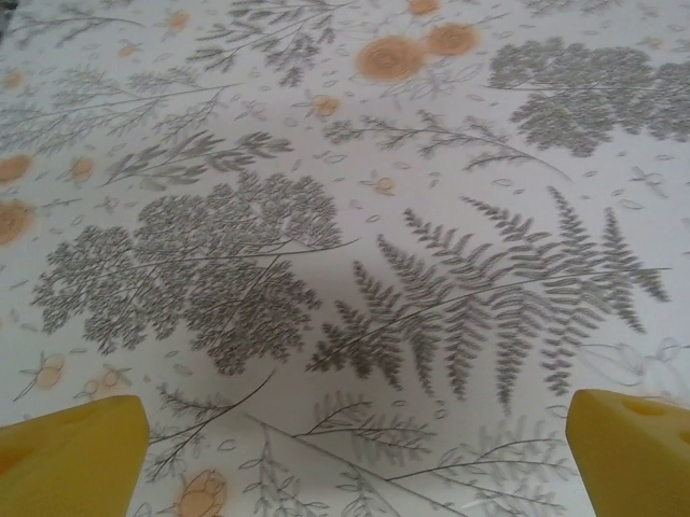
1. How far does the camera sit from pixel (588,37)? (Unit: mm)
Somewhere near 252 mm.
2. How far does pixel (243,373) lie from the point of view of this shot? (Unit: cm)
18.3 cm from the camera.
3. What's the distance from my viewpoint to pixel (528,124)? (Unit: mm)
Looks like 227 mm.
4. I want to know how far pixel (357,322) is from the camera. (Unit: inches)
Its depth is about 7.4 in.
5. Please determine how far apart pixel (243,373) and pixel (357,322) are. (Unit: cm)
5.5 cm or so.
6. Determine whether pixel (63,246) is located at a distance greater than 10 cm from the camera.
Yes.
